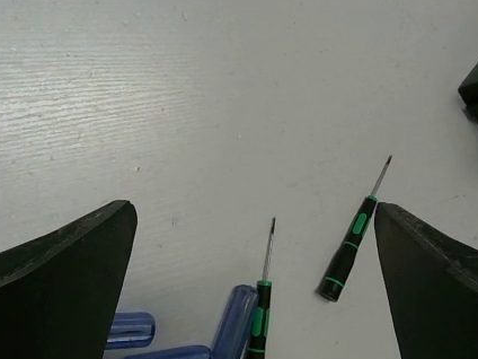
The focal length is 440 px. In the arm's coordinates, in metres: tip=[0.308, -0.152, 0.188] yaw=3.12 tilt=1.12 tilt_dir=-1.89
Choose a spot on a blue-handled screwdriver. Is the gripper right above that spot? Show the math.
Blue-handled screwdriver: pixel (228, 323)
Where the gripper would land: (129, 221)
Offset right in the picture ≈ 0.072 m
Offset up in the picture ≈ -0.071 m
Picture right, in the arm's axes = (cos(yaw), sin(yaw)) = (cos(3.12), sin(3.12)) = (-1.000, 0.022)
Picture up, in the arm's axes = (-sin(yaw), cos(yaw)) = (-0.022, -1.000)
Move = offset right × picture right + offset up × picture up = 0.072 × (-1.000, 0.022) + (-0.071) × (-0.022, -1.000) = (-0.070, 0.073) m
New position = tip + move = (0.308, -0.152) + (-0.070, 0.073) = (0.238, -0.079) m
Length of the move = √((-0.070)² + 0.073²) = 0.101 m
Lined up (within 0.02 m)? 0.101 ≥ 0.02, so no
